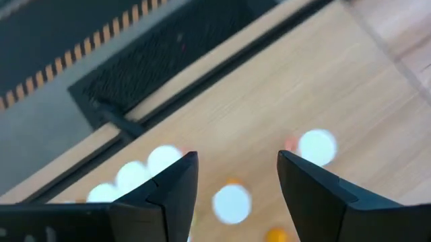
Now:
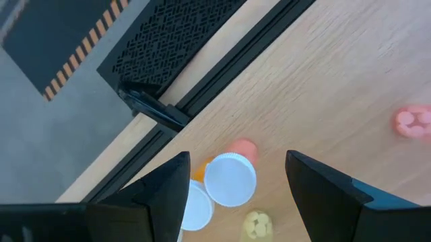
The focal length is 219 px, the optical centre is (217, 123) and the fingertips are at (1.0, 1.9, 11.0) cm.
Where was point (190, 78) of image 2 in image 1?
[152, 103]
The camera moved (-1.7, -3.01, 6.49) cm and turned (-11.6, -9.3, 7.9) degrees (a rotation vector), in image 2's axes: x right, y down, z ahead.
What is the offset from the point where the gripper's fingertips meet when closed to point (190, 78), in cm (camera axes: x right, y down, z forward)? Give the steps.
Same point in image 1: (152, 103)
Lens distortion: small
Corrected for the turn = (152, 103) rotated by (11.6, 9.3, -7.9) degrees = (182, 65)
Shift in y = 65 − 78 = -13 px
Pixels from centre = 65 − 123 = -58 px
Depth = (focal length × move down − pixels from centre × move ahead) / shift = (219 × (-3.01) − (-58) × 6.49) / (-13) = (-659.19 − (-376.42)) / (-13) = -282.77 / (-13) = 21.8 cm
Right of the camera = (x − centre x) × depth / focal length = (190 − 217) × 21.8 / 219 = -2.7 cm
Down from the camera = (y − centre y) × depth / focal length = (78 − 123) × 21.8 / 219 = -4.5 cm
Offset = (right, down, depth) − fingertips = (-2.7, -4.5, 21.8) − (1.0, 1.9, 11.0) = (-3.7, -6.4, 10.8) cm
Between the fingers? no
